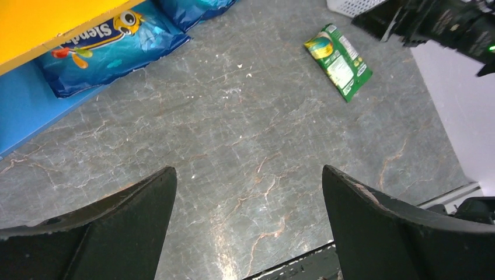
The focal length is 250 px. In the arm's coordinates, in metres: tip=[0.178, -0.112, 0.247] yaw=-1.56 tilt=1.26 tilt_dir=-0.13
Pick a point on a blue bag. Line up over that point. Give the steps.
Blue bag: pixel (105, 49)
Spot straight below the gripper: (181, 207)
Error right in the picture ≈ -0.126 m
Error up in the picture ≈ 0.196 m
Picture right, in the arm's axes = (cos(yaw), sin(yaw)) = (cos(-1.56), sin(-1.56)) = (0.011, -1.000)
Picture up, in the arm's axes = (-sin(yaw), cos(yaw)) = (1.000, 0.011)
Move = error right × picture right + error up × picture up = -0.126 × (0.011, -1.000) + 0.196 × (1.000, 0.011) = (0.195, 0.128) m
Goal = tip + move = (0.178, -0.112) + (0.195, 0.128) = (0.373, 0.016) m
Length of the move = √(0.195² + 0.128²) = 0.233 m
Lined up before the move (within 0.02 m)? 0.233 ≥ 0.02, so no
